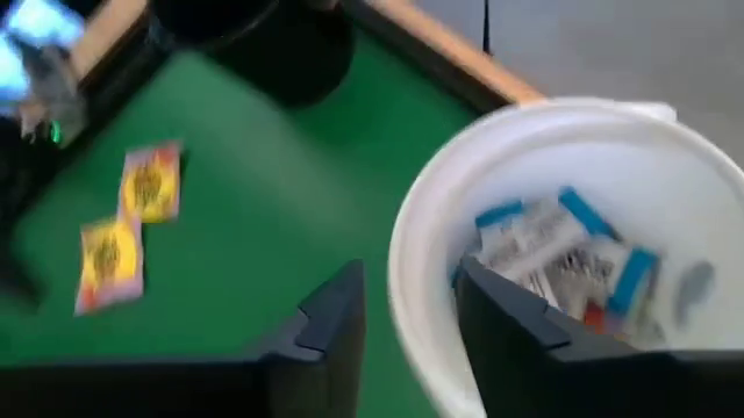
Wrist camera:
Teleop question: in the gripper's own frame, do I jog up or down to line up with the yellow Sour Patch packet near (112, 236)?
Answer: down
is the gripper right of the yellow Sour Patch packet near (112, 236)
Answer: yes
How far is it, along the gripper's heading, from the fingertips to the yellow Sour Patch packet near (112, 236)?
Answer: roughly 26.2 cm
